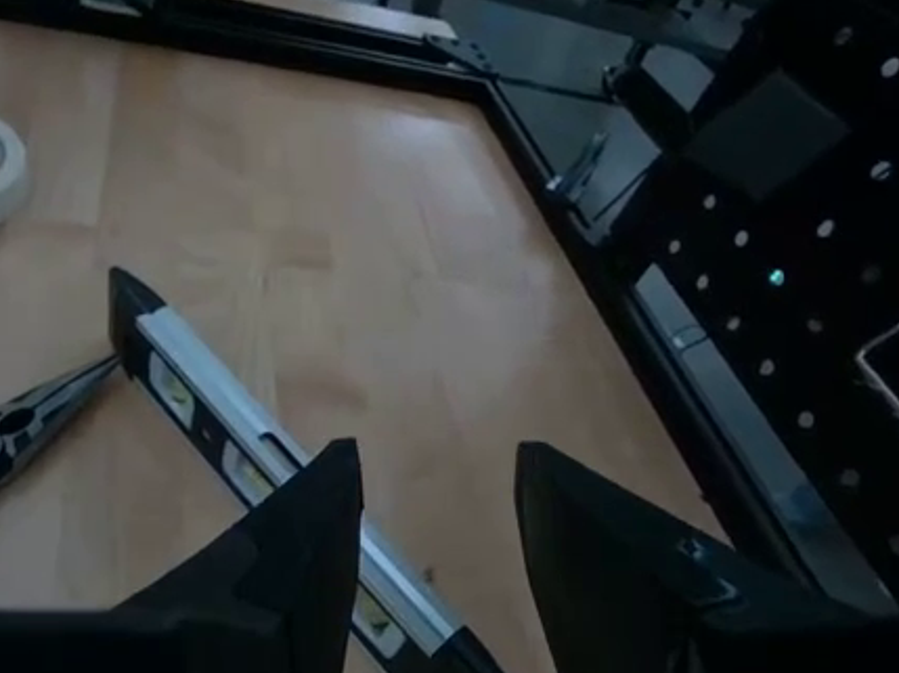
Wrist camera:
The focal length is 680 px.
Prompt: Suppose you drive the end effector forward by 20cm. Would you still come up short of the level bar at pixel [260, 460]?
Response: No

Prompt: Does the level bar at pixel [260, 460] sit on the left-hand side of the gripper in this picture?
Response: Yes

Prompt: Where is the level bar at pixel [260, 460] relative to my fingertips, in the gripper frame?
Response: Left by 5.0cm; down by 6.8cm; forward by 11.8cm

